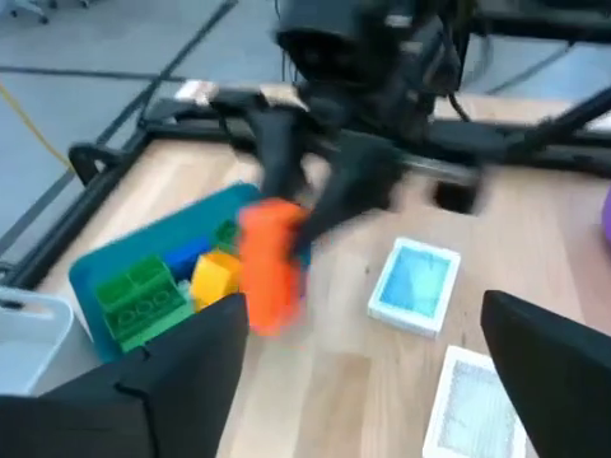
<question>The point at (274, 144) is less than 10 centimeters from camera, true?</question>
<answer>No</answer>
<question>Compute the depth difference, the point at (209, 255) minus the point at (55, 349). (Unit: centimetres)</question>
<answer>7.9</answer>
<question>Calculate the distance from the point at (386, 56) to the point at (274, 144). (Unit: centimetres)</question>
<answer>7.7</answer>
